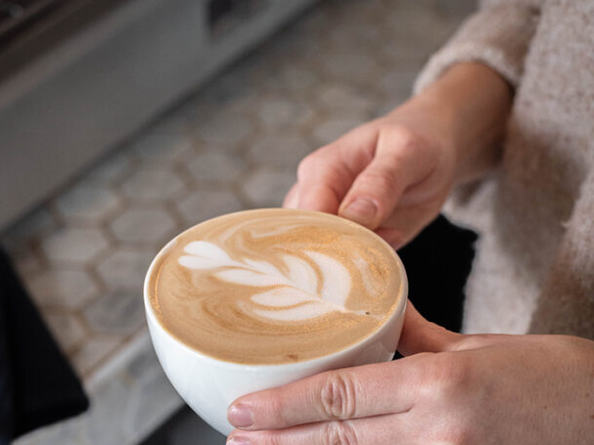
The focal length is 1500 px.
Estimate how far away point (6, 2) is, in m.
0.866
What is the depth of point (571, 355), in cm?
59.0
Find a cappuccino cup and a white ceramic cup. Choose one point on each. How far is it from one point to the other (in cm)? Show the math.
Cappuccino cup: at (270, 304), depth ≈ 61.2 cm
White ceramic cup: at (248, 378), depth ≈ 57.7 cm
Gap across the image ≈ 3.1 cm
Depth gap = 61.2 − 57.7 = 3.5 cm
Total distance = √(gap across the image² + depth gap²) = √(3.1² + 3.5²) = 4.7 cm
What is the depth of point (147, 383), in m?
0.868
